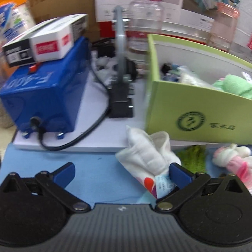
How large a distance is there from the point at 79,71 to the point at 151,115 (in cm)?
13.7

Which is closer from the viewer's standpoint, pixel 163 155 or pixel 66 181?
pixel 66 181

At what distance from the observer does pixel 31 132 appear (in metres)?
0.184

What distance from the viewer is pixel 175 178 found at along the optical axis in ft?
0.387

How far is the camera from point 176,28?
10.09 inches

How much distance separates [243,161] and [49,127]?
25.3 cm

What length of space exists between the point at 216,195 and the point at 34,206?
3.57 inches

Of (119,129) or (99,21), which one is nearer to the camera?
(119,129)

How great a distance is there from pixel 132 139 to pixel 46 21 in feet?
0.943

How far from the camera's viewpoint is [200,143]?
0.185m

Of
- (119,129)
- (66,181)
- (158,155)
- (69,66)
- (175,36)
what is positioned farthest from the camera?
(175,36)

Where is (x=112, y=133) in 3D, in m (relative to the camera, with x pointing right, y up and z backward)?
(-0.018, -0.009, -0.193)

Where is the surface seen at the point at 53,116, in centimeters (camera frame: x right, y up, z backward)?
(-9.2, 1.2, -16.4)

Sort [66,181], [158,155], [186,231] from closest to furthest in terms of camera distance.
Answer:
[186,231] → [66,181] → [158,155]

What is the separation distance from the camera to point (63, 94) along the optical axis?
0.151 m

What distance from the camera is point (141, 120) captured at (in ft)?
0.678

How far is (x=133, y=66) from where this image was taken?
0.250m

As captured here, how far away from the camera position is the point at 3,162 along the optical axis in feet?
0.544

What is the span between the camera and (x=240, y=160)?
131 mm

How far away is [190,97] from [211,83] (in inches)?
7.66

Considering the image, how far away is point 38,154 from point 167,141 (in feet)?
0.586

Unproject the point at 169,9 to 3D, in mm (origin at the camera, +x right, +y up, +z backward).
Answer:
(109, 289, -255)

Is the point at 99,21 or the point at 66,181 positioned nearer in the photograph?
the point at 66,181
